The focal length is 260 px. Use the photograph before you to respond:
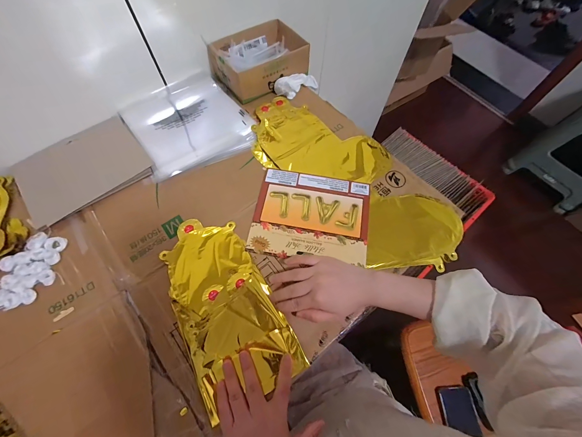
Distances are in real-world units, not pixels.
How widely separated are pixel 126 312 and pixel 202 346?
12.4 centimetres

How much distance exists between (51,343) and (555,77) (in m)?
2.246

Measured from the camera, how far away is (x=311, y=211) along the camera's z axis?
0.442 metres

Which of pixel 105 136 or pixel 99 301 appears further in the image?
pixel 105 136

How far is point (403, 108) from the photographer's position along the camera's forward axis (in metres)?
1.828

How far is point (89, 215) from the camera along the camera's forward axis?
43.7 centimetres

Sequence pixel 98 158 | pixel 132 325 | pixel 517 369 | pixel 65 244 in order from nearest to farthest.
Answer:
pixel 517 369 → pixel 132 325 → pixel 65 244 → pixel 98 158

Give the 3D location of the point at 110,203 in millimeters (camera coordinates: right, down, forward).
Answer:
(-312, -26, 445)

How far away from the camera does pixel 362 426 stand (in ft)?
1.213

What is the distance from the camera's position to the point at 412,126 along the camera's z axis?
6.103ft

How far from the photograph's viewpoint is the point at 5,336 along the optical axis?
0.350 meters

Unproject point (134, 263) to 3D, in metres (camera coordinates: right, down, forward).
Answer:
(-0.242, 0.070, 0.398)

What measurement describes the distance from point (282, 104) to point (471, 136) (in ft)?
5.107

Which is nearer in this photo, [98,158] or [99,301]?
[99,301]

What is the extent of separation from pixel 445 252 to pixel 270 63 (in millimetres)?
486

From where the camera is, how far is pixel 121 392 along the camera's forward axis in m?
0.329

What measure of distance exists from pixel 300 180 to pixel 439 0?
132.1cm

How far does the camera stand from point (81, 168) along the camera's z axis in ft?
1.620

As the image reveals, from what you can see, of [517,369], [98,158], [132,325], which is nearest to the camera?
[517,369]

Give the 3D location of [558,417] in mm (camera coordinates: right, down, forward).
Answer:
(236, 175, 227)

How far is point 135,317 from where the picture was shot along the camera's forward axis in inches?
14.48

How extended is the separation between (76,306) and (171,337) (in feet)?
0.501

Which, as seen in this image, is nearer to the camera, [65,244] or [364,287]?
[364,287]
